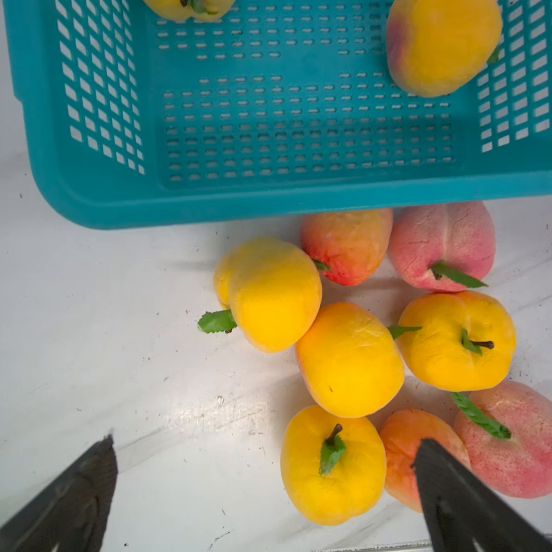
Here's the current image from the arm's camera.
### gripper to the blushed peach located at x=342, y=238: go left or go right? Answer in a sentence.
To grasp the blushed peach located at x=342, y=238, the jaws have to slide right.

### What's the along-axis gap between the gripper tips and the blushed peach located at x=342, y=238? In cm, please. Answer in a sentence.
The approach-axis offset between the TCP and the blushed peach located at x=342, y=238 is 13.3 centimeters.

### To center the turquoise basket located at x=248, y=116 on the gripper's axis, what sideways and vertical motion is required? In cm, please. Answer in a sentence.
To line the gripper up with the turquoise basket located at x=248, y=116 in its own frame, it should move 0.6 centimeters to the left and 8.3 centimeters up.

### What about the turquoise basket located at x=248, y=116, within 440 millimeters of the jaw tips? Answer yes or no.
yes

